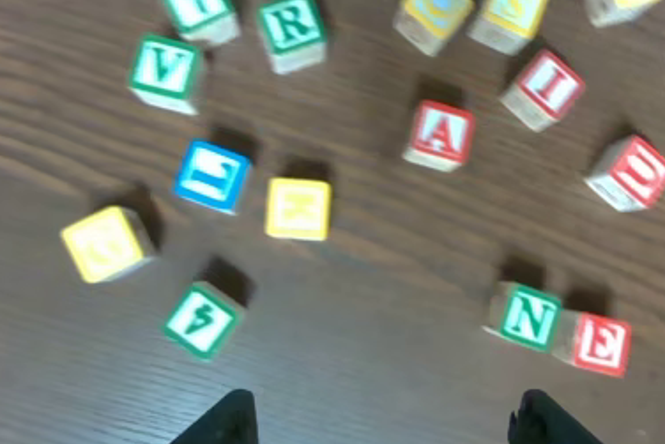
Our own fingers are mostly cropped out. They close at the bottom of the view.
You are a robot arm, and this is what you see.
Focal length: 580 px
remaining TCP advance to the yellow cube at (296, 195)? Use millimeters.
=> 204 millimeters
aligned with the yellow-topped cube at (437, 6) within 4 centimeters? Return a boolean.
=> False
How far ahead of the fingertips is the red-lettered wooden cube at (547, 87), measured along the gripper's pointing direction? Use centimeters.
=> 25.2 centimeters
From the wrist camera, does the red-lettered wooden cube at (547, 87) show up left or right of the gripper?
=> Right
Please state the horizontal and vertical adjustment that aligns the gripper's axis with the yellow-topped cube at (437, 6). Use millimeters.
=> Right by 32 millimeters and up by 39 millimeters
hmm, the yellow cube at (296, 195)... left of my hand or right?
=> Left
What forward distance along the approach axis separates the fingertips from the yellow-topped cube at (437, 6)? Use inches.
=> 10.5 inches
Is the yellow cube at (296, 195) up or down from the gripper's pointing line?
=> Down
